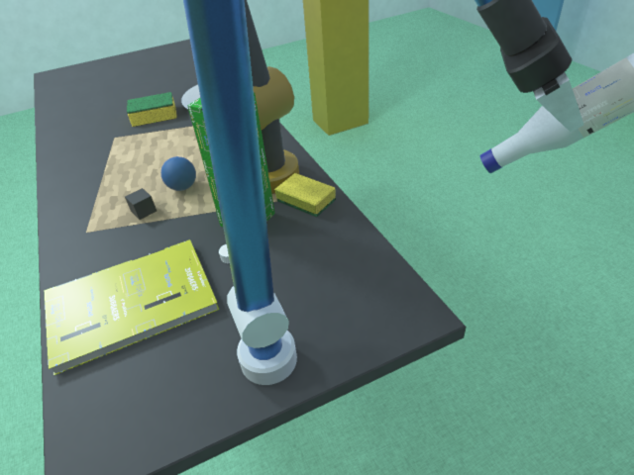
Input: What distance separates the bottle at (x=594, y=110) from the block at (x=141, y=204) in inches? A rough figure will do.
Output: ~28in
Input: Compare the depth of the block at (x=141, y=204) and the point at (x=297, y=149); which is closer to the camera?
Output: the block at (x=141, y=204)
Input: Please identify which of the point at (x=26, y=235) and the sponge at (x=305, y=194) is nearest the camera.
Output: the sponge at (x=305, y=194)
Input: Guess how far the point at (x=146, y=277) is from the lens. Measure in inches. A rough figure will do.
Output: ~29in
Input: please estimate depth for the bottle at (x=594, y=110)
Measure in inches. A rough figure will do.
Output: ~22in
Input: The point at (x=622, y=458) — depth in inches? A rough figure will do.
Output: ~55in
